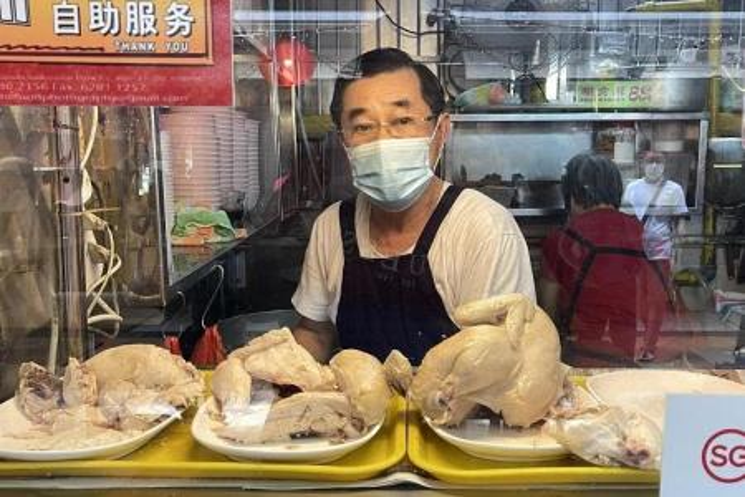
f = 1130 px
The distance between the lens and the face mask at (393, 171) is 1.70 meters.
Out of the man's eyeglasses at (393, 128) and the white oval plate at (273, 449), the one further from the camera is the man's eyeglasses.
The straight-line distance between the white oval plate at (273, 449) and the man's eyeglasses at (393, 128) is 0.56 meters.
